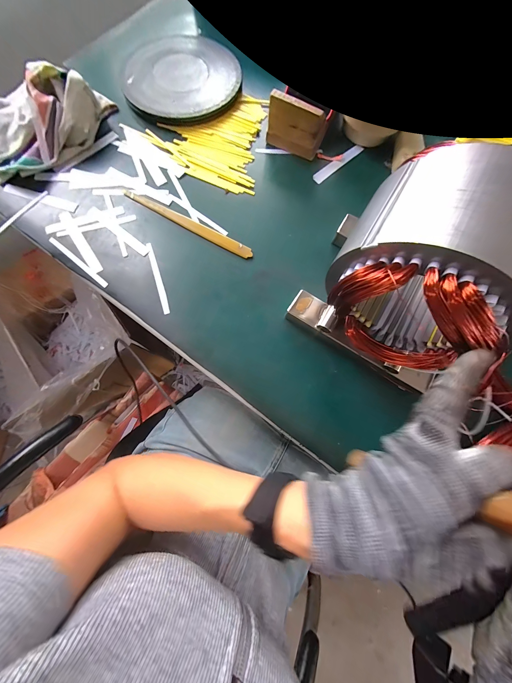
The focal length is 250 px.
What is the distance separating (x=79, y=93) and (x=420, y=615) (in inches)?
30.83

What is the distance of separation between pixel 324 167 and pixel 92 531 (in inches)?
20.88

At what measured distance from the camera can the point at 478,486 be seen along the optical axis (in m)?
0.14

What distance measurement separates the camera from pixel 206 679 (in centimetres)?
15.3

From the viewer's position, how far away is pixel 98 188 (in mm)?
371

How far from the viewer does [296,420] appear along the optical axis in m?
0.32

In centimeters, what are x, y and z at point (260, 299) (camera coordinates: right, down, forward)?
(0.6, -5.8, 34.6)

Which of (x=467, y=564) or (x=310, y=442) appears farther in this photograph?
(x=310, y=442)

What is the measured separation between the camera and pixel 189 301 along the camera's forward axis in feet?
1.13

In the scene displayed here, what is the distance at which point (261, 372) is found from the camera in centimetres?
32.9

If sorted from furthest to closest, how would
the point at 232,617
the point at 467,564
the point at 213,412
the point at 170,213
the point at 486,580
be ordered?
the point at 213,412 > the point at 170,213 > the point at 486,580 > the point at 232,617 > the point at 467,564

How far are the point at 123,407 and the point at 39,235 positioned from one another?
1.078 feet

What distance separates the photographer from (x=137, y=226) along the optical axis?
0.36 meters

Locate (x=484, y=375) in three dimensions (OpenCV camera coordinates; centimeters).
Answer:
(15.6, 2.3, 17.1)

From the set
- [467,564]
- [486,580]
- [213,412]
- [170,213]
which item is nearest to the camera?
[467,564]

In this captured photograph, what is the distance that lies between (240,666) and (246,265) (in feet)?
1.25

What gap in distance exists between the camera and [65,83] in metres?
0.35

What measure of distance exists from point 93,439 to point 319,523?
0.49 m

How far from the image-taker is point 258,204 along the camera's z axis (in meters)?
0.38

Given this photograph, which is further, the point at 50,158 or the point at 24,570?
the point at 50,158

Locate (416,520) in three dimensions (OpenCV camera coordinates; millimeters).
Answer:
(93, 104, 145)

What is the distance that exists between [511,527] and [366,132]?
51.0cm

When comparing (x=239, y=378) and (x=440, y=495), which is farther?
(x=239, y=378)
